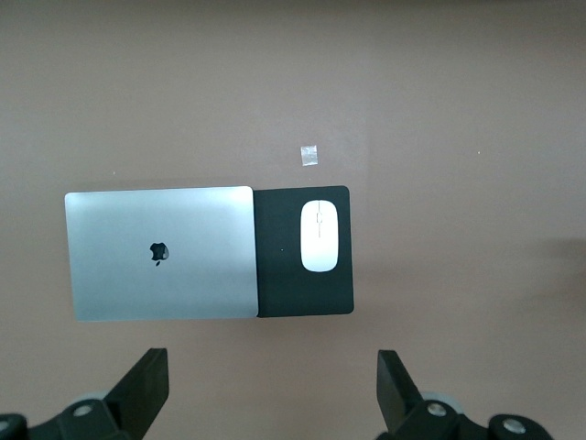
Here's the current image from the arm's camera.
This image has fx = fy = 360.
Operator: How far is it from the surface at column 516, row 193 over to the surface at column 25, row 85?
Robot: Approximately 798 millimeters.
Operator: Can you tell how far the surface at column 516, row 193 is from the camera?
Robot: It's about 553 millimeters away.
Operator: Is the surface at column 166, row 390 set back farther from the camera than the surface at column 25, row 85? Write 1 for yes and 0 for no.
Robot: 0
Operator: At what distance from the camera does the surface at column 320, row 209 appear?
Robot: Around 561 millimeters.
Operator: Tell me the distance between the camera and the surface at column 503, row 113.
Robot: Around 545 millimeters.
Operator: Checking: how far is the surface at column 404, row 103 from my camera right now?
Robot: The surface at column 404, row 103 sits about 548 millimeters away.
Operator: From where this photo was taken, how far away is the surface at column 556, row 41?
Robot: Around 535 millimeters.
